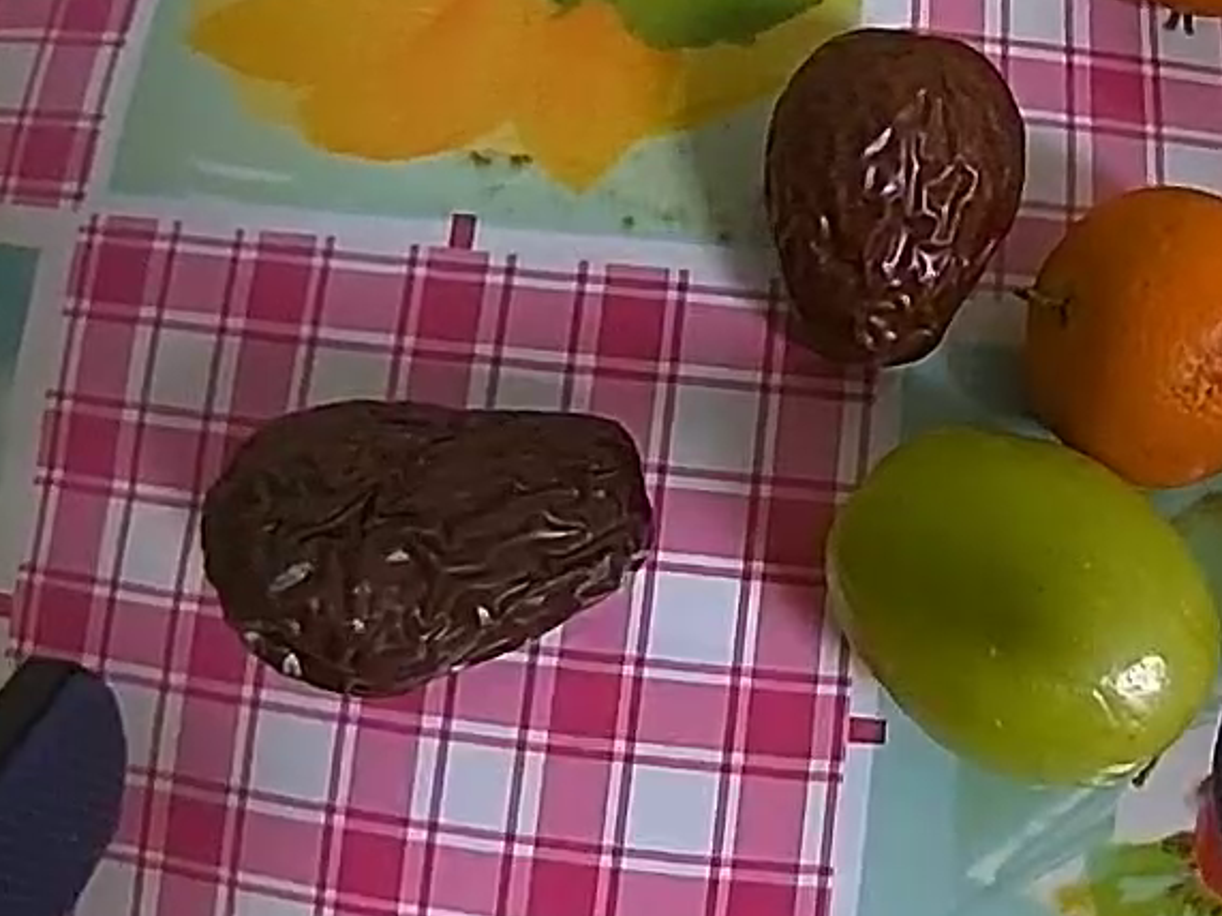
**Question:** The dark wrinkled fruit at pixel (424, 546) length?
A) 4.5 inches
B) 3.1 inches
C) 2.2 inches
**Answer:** C

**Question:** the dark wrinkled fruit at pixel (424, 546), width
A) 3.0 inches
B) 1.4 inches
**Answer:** B

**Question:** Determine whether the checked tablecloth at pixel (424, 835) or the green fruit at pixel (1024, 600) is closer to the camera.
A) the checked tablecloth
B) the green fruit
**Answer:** B

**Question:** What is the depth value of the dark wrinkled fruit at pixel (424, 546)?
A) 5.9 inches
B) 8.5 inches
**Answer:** A

